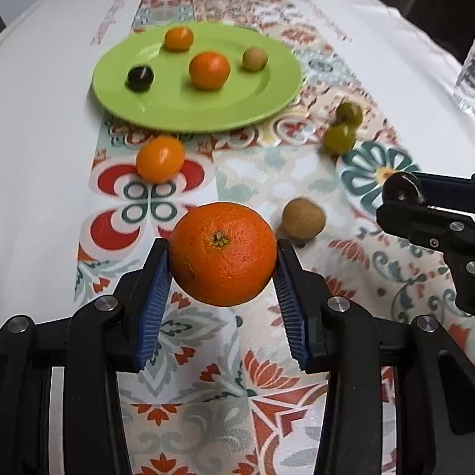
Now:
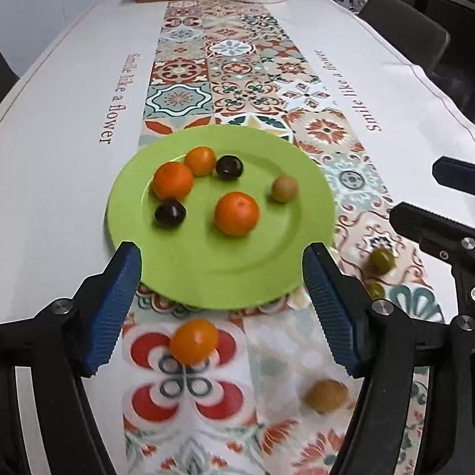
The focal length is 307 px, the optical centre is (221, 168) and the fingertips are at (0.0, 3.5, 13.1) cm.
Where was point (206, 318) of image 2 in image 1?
[174, 140]
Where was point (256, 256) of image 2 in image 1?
[226, 102]
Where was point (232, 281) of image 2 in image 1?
[202, 115]
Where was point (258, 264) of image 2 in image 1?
[228, 105]
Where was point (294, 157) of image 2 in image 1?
[264, 42]
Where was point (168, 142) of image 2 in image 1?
[151, 35]
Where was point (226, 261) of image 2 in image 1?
[197, 106]
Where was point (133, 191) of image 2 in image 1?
[116, 63]
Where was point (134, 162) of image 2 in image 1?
[118, 48]
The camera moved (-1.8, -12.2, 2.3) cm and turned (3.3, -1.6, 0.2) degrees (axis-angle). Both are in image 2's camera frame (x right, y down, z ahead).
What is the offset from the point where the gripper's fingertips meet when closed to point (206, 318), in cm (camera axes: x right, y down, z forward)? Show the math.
Match in image 1: (174, 140)
Lens distortion: too large to triangulate
Depth by eye: about 22.9 cm
Right of the camera: about -1.2 cm
Down from the camera: about 12.2 cm
From the fingertips = (right, down, depth) - fingertips = (-1.2, 12.2, 22.9) - (0.0, 3.5, 13.1) = (-1.2, 8.7, 9.8) cm
If I closed now, would that point be between the fingertips? no
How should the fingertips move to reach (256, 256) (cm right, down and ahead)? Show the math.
Match in image 1: (226, 102)
Lens distortion: small
Without the rotation = (226, 102) rotated by (-3.3, 1.6, -0.2) degrees = (234, 120)
Parallax in y = 120 - 256 = -136 px
Pixels from centre = 120 - 168 = -48 px
Depth = (focal length * move down - pixels from centre * move ahead) / parallax = (307 * (-12.2) - (-48) * 2.3) / (-136) = (-3745.4 - (-110.4)) / (-136) = -3635 / (-136) = 26.7 cm
Right of the camera: about 3.2 cm
Down from the camera: about 8.0 cm
From the fingertips = (right, down, depth) - fingertips = (3.2, 8.0, 26.7) - (0.0, 3.5, 13.1) = (3.2, 4.5, 13.6) cm
If I closed now, would that point be between the fingertips? no
